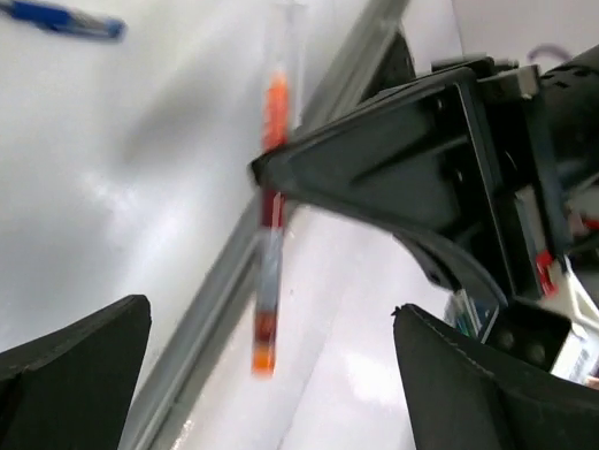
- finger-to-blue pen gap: 210 millimeters
